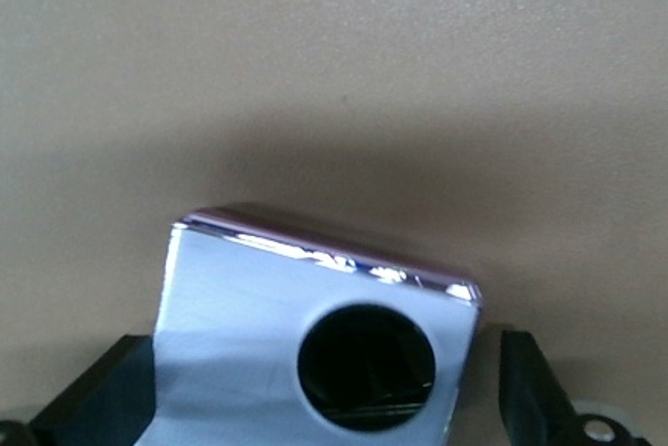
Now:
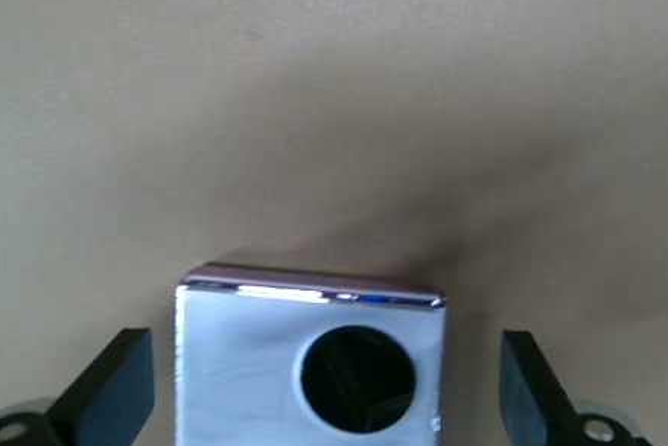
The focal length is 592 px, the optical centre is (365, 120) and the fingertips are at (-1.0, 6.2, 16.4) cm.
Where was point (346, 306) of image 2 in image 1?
[363, 279]
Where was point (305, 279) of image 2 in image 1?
[319, 239]
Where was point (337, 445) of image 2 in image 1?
[327, 441]
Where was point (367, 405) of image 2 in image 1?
[364, 404]
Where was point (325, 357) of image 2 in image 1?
[329, 341]
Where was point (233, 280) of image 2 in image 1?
[236, 227]
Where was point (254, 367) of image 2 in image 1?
[247, 333]
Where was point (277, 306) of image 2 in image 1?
[284, 264]
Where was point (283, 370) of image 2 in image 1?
[280, 342]
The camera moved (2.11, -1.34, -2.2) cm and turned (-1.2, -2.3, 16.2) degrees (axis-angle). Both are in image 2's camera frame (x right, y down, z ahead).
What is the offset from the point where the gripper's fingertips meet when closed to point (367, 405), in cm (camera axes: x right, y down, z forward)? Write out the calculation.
Same point in image 1: (364, 404)
Lens distortion: small
Corrected for the turn = (364, 404) rotated by (1.2, 2.3, -16.2) degrees = (464, 376)
Disparity in x = 464 - 367 = 97 px
Pixels from centre = 464 - 365 = 99 px
Depth = (focal length * move right - pixels from centre * move ahead) / disparity = (592 * 2.11 - 99 * (-2.2)) / 97 = (1249.12 - (-217.8)) / 97 = 1466.92 / 97 = 15.1 cm
Right of the camera = (x - centre x) * depth / focal length = (367 - 365) * 15.1 / 592 = 0.1 cm
Down from the camera = (y - centre y) * depth / focal length = (405 - 120) * 15.1 / 592 = 7.3 cm
Offset = (right, down, depth) - fingertips = (0.1, 7.3, 15.1) - (-1.0, 6.2, 16.4) = (1.1, 1.1, -1.3) cm
Would the fingertips close on that exact spot? maybe
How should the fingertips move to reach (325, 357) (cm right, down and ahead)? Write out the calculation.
Same point in image 1: (329, 341)
Lens distortion: small
Corrected for the turn = (329, 341) rotated by (1.2, 2.3, -16.2) degrees = (414, 325)
Disparity in x = 414 - 325 = 89 px
Pixels from centre = 414 - 365 = 49 px
Depth = (focal length * move right - pixels from centre * move ahead) / disparity = (592 * 2.11 - 49 * (-2.2)) / 89 = (1249.12 - (-107.8)) / 89 = 1356.92 / 89 = 15.2 cm
Right of the camera = (x - centre x) * depth / focal length = (325 - 365) * 15.2 / 592 = -1.0 cm
Down from the camera = (y - centre y) * depth / focal length = (357 - 120) * 15.2 / 592 = 6.1 cm
Offset = (right, down, depth) - fingertips = (-1.0, 6.1, 15.2) - (-1.0, 6.2, 16.4) = (0.0, -0.1, -1.2) cm
Would the fingertips close on that exact spot? yes
